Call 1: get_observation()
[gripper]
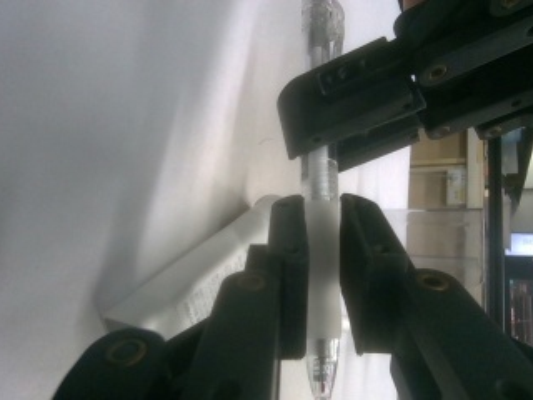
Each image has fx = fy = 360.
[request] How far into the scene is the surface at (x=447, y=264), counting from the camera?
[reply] around 287 mm
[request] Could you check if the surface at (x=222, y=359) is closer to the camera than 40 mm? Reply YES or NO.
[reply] NO
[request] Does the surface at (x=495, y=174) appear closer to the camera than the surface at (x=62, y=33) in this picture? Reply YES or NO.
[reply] NO
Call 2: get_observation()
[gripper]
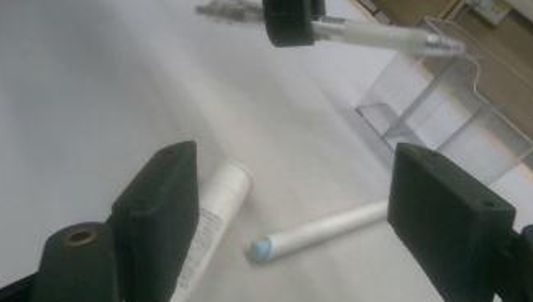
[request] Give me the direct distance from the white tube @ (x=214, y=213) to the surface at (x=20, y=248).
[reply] around 82 mm
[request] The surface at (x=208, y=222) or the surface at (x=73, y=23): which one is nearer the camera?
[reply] the surface at (x=208, y=222)
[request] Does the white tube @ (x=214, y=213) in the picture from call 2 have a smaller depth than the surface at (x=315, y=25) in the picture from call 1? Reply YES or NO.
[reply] NO
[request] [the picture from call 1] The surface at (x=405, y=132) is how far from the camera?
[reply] around 117 mm
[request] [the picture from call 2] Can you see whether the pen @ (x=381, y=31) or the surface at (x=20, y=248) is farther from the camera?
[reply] the pen @ (x=381, y=31)
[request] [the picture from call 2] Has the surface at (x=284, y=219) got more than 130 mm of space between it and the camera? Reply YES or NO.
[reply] YES
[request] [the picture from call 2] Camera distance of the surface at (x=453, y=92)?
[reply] around 274 mm
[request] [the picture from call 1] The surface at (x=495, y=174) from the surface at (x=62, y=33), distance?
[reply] around 1260 mm
